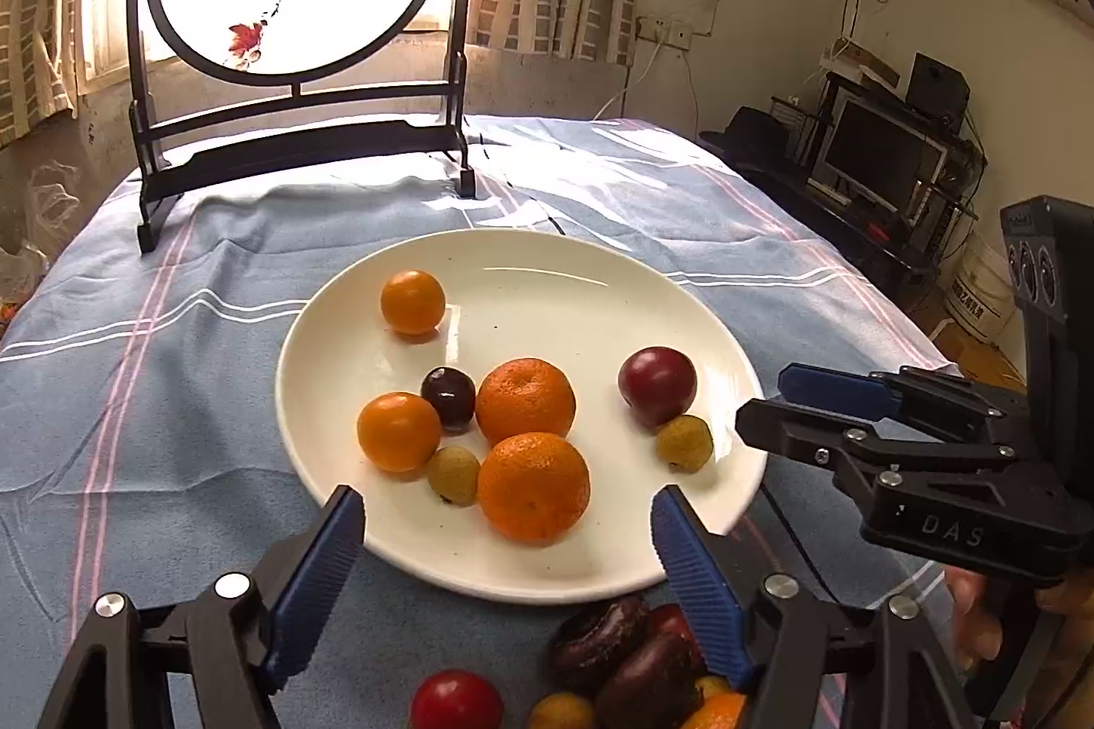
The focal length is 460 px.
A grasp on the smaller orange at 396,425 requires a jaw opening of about 3.6 centimeters.
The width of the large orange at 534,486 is 4.3 centimeters.
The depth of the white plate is 30.9 centimeters.
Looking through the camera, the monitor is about 101.8 centimeters away.
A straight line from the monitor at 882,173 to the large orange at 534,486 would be 162.4 centimeters long.
